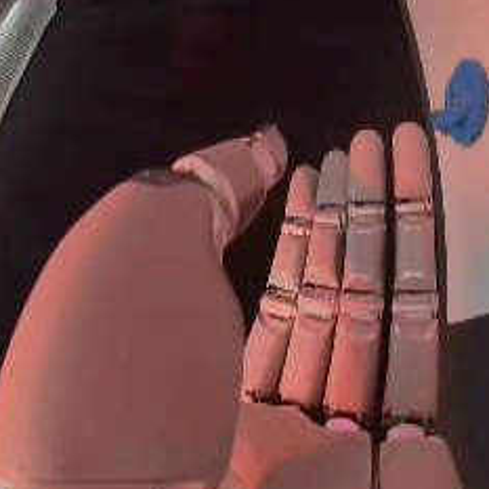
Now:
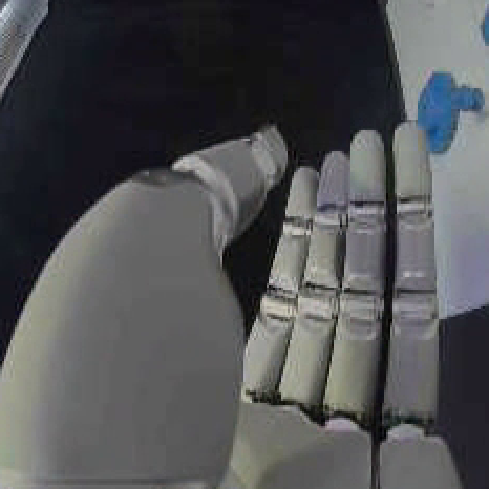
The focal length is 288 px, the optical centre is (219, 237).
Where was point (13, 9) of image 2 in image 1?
[22, 9]
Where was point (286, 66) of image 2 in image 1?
[298, 60]
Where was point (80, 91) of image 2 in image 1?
[89, 89]
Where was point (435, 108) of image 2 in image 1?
[465, 96]
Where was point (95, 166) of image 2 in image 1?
[105, 165]
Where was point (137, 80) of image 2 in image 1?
[146, 77]
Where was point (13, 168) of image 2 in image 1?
[22, 168]
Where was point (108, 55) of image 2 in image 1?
[116, 53]
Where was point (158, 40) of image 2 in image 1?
[167, 37]
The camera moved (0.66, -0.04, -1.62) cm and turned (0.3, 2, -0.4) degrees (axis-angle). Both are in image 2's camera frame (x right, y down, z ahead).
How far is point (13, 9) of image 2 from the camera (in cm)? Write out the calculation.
Same point in image 1: (22, 9)
Lens distortion: too large to triangulate
Depth: about 122.2 cm
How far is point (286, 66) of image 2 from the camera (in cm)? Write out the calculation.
Same point in image 1: (298, 60)
Lens distortion: too large to triangulate
Depth: about 77.0 cm
